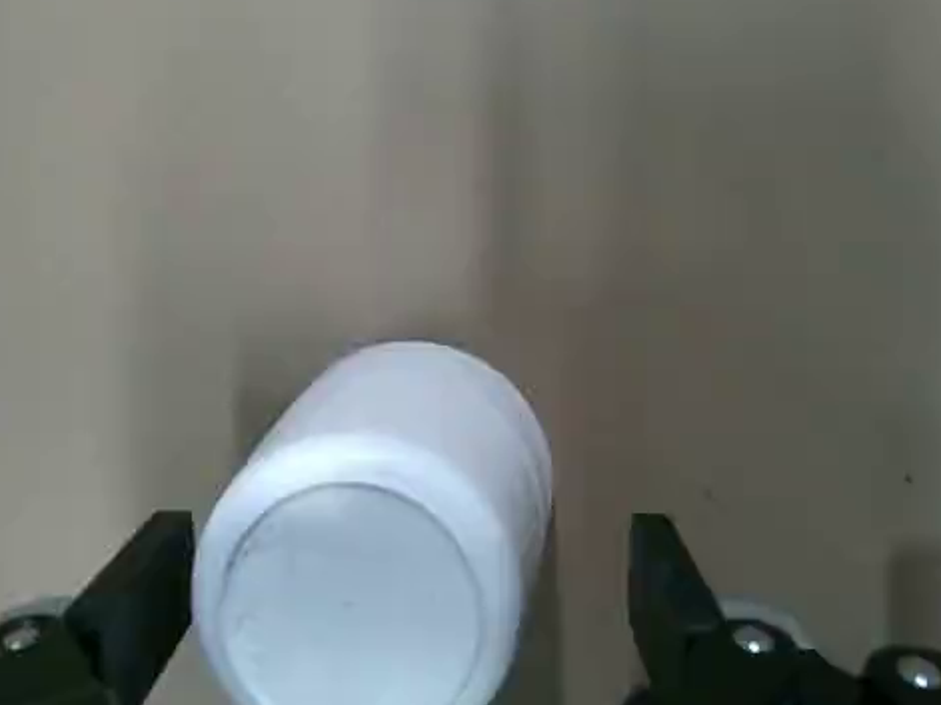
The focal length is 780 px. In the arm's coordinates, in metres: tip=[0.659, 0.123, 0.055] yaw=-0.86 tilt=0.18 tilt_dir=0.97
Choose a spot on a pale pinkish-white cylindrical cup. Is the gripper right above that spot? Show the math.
Pale pinkish-white cylindrical cup: at (374, 556)
Going straight down, the gripper lands at: (418, 535)
Gap right in the picture ≈ -0.003 m
Gap up in the picture ≈ 0.005 m (as if seen from straight overhead; perspective puts the point's pixel below the landing spot)
Picture right, in the arm's axes = (cos(yaw), sin(yaw)) = (cos(-0.86), sin(-0.86)) = (0.652, -0.758)
Picture up, in the arm's axes = (-sin(yaw), cos(yaw)) = (0.758, 0.652)
Move = gap right × picture right + gap up × picture up = -0.003 × (0.652, -0.758) + 0.005 × (0.758, 0.652) = (0.002, 0.006) m
Goal = tip + move = (0.659, 0.123) + (0.002, 0.006) = (0.661, 0.129) m
Distance to move = √(0.002² + 0.006²) = 0.006 m
Lined up (within 0.02 m)? 0.006 < 0.02, so yes
